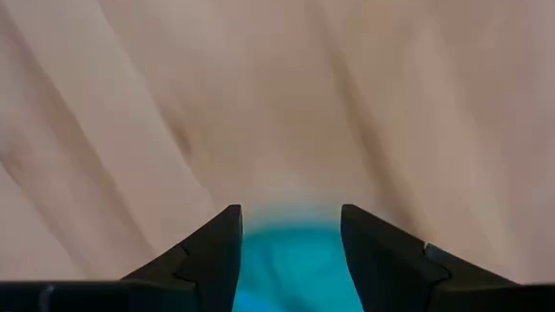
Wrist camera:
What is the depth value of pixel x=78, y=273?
17.7 cm
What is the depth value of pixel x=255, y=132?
16.2 cm
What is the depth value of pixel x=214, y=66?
15.5 cm
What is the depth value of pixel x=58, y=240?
17.2 cm
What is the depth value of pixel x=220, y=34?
15.3 cm
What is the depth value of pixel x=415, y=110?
16.2 cm
